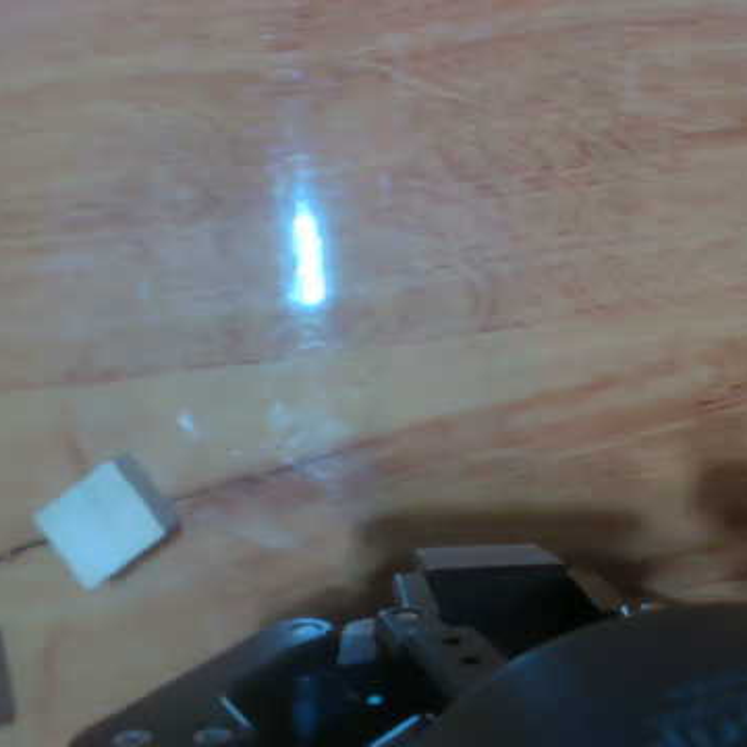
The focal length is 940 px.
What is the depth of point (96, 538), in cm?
29.5
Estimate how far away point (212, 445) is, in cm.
32.6
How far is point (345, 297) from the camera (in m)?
0.33
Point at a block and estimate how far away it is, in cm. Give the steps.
Position in the image: (111, 517)
Edge pixels: (61, 555), (152, 486)
Apparent span = sqrt((152 - 61)^2 + (555 - 486)^2) = 114 px
True span ≈ 3.5 cm
Depth = focal length * true span / apparent span = 940 * 3.5 / 114 = 28.9 cm
